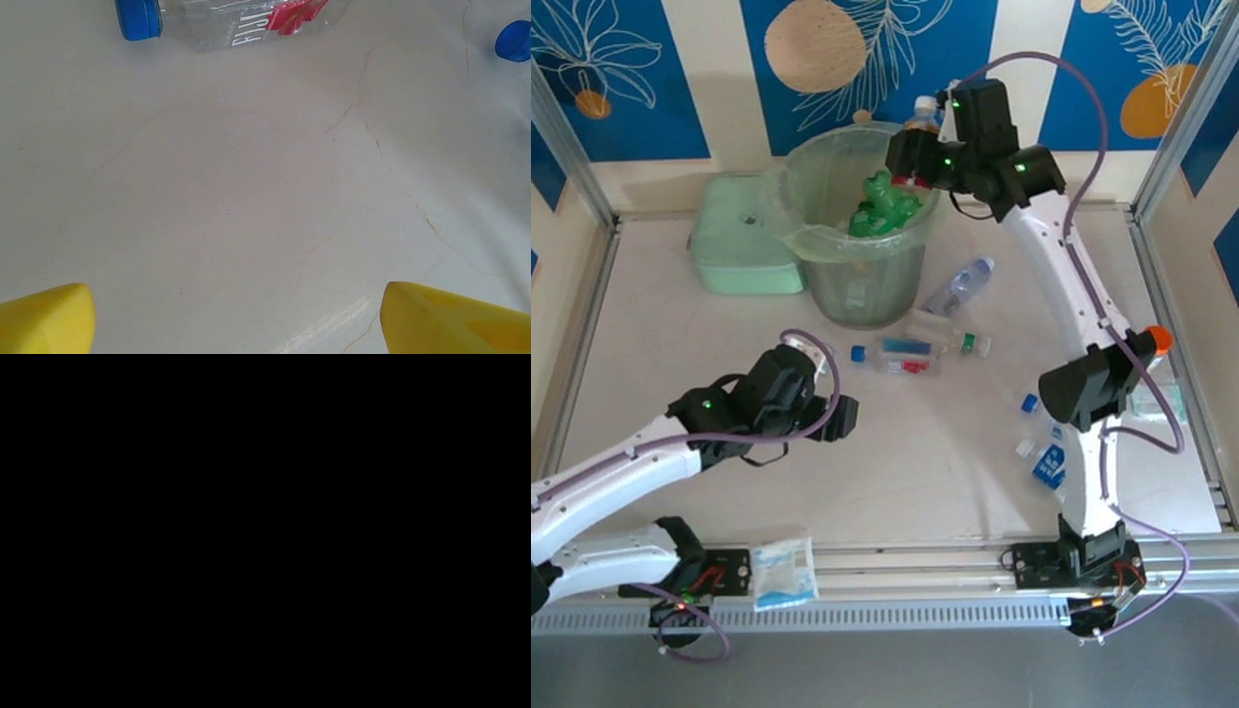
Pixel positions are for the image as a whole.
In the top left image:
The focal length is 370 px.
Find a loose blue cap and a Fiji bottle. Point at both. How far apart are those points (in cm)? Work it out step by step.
Loose blue cap: at (514, 39), depth: about 31.4 cm
Fiji bottle: at (250, 1), depth: about 22.9 cm
Difference across the image: about 23.2 cm
Depth difference = 31.4 - 22.9 = 8.5 cm
Distance = sqrt(difference across the image^2 + depth difference^2) = sqrt(23.2^2 + 8.5^2) = 24.7 cm
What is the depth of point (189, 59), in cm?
26.3
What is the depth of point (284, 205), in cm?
25.7
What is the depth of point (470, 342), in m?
0.062
